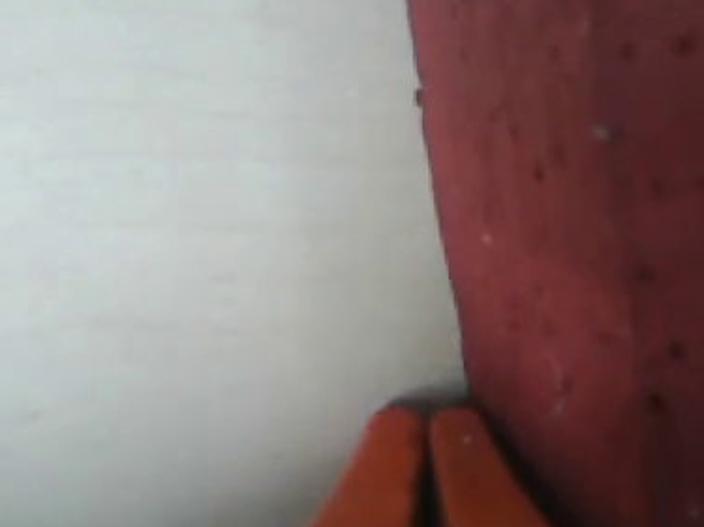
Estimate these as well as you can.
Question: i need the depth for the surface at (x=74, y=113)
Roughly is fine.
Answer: I'd estimate 11 centimeters.

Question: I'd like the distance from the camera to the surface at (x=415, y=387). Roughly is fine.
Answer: Maybe 13 centimeters.

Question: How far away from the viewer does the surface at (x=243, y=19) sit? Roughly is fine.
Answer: Around 11 centimeters.

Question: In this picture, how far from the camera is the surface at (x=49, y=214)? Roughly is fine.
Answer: I'd say 11 centimeters.

